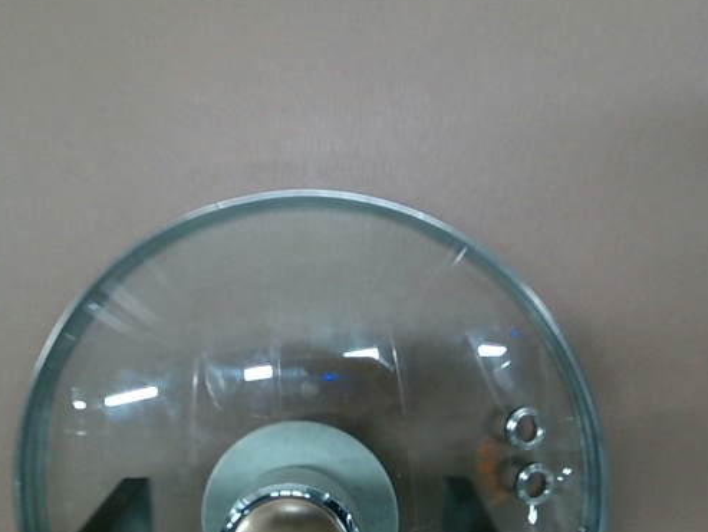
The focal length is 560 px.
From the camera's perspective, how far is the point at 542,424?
22.0 cm

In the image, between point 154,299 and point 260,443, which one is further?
point 154,299

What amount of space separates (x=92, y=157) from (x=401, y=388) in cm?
15.5

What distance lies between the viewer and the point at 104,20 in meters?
0.22

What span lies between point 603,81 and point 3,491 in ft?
0.97

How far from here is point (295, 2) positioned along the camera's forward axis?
0.722 feet

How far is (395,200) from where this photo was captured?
221 mm

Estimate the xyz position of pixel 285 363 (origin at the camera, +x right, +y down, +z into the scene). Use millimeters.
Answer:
(-28, 39, 221)

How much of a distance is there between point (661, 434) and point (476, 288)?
0.09 metres

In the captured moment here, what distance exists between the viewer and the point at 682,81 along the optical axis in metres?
0.22

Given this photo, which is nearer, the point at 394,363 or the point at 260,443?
the point at 260,443

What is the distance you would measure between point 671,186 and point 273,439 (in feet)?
0.59

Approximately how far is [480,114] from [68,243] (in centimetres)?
17.3

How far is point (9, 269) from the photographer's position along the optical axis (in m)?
0.22

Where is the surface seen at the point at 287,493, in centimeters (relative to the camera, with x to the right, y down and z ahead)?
(-2.0, 6.9, 16.6)

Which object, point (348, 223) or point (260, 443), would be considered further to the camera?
point (348, 223)

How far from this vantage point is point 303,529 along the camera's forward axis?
0.539ft

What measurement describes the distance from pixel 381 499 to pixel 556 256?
0.373 ft

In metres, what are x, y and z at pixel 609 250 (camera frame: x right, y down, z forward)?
(0.100, -0.006, 0.221)

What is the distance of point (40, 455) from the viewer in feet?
0.73

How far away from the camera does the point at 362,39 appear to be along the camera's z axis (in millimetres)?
220
